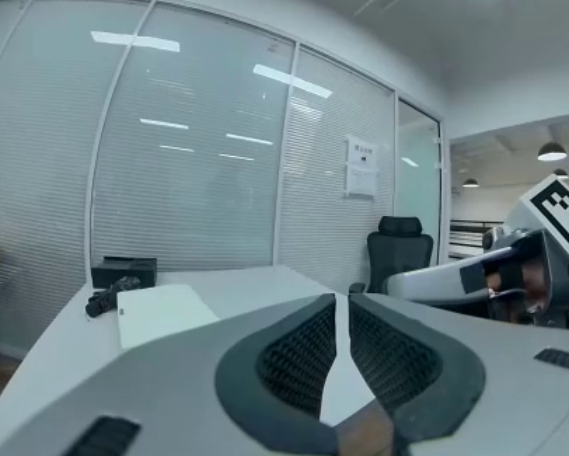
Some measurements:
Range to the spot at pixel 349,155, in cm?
The spot at pixel 349,155 lies at roughly 145.4 cm from the camera.
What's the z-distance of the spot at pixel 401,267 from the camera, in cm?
The spot at pixel 401,267 appears at a camera distance of 135.8 cm.
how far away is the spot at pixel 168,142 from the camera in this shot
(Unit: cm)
Measured from the camera, the spot at pixel 168,142 is 107.2 cm away.
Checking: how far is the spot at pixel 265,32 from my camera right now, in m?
From where the picture was taken, the spot at pixel 265,32 is about 1.116 m away.
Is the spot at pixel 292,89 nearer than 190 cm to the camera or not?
Yes.
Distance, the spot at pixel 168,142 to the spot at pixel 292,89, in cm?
The Euclidean distance from the spot at pixel 168,142 to the spot at pixel 292,89 measures 83.4 cm.
